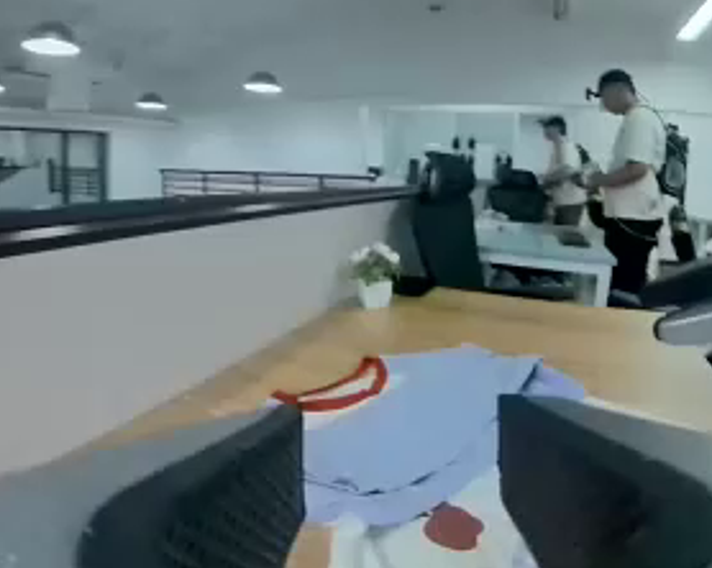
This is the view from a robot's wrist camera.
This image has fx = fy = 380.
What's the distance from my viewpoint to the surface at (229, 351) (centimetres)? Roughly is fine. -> 62 centimetres.
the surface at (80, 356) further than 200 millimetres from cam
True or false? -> True.
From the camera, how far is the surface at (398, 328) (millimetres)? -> 798 millimetres.
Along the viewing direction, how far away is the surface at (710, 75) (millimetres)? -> 3400 millimetres.
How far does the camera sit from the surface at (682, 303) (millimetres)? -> 306 millimetres.
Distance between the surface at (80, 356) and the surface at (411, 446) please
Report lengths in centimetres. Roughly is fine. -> 38 centimetres.
